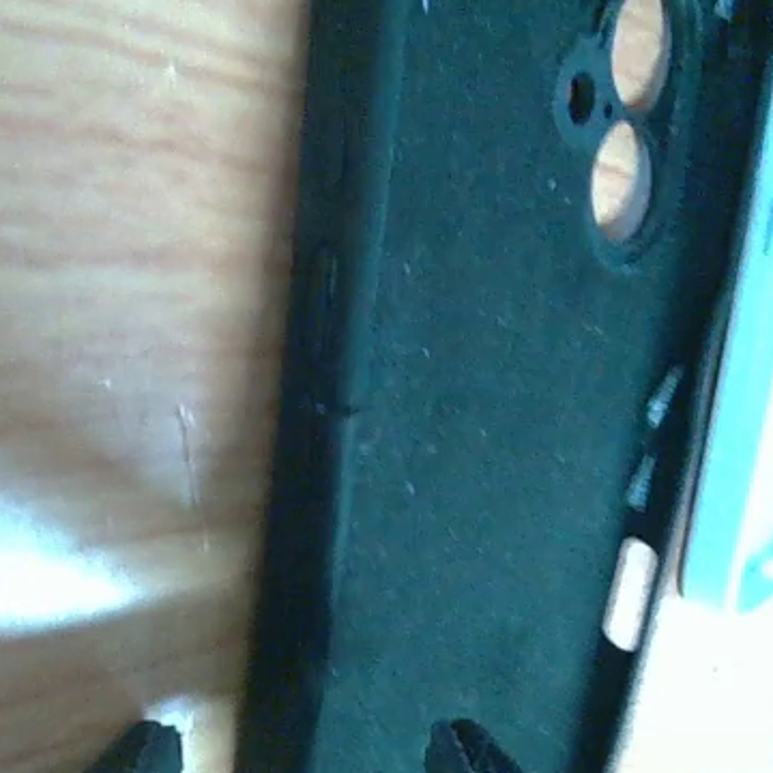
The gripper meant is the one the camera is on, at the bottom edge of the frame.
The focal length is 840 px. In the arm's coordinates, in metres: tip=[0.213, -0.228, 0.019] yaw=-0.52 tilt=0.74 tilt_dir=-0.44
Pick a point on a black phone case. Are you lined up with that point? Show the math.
Black phone case: pixel (492, 387)
Spot straight below the gripper: (258, 736)
Offset right in the image ≈ 0.039 m
Offset up in the image ≈ 0.036 m
Image right, in the arm's axes = (cos(yaw), sin(yaw)) = (cos(-0.52), sin(-0.52)) = (0.868, -0.497)
Image up, in the arm's axes = (-sin(yaw), cos(yaw)) = (0.497, 0.868)
Move = offset right × image right + offset up × image up = 0.039 × (0.868, -0.497) + 0.036 × (0.497, 0.868) = (0.052, 0.012) m
Target = tip + move = (0.213, -0.228) + (0.052, 0.012) = (0.265, -0.216) m
Distance to move = √(0.052² + 0.012²) = 0.053 m
Lined up (within 0.02 m)? 0.053 ≥ 0.02, so no
